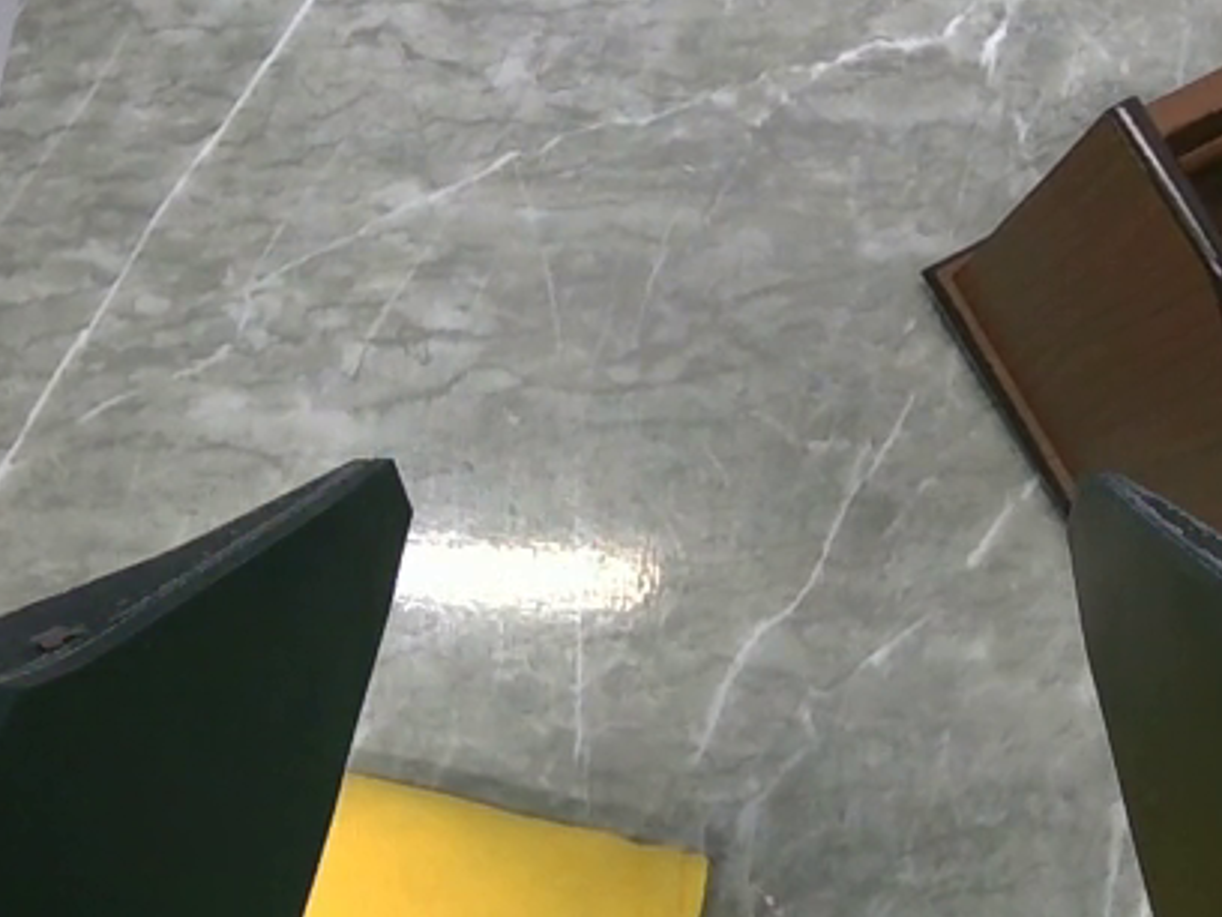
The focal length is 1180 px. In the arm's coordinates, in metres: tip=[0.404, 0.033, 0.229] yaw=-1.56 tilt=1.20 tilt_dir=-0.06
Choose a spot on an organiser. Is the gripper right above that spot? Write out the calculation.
Organiser: pixel (1166, 241)
Where the gripper would land: (646, 629)
Gap right in the picture ≈ 0.106 m
Gap up in the picture ≈ 0.078 m
Picture right, in the arm's axes = (cos(yaw), sin(yaw)) = (cos(-1.56), sin(-1.56)) = (0.011, -1.000)
Picture up, in the arm's axes = (-sin(yaw), cos(yaw)) = (1.000, 0.011)
Move = gap right × picture right + gap up × picture up = 0.106 × (0.011, -1.000) + 0.078 × (1.000, 0.011) = (0.079, -0.105) m
Target = tip + move = (0.404, 0.033) + (0.079, -0.105) = (0.483, -0.072) m
Length of the move = √(0.079² + (-0.105)²) = 0.131 m
Lined up (within 0.02 m)? 0.131 ≥ 0.02, so no
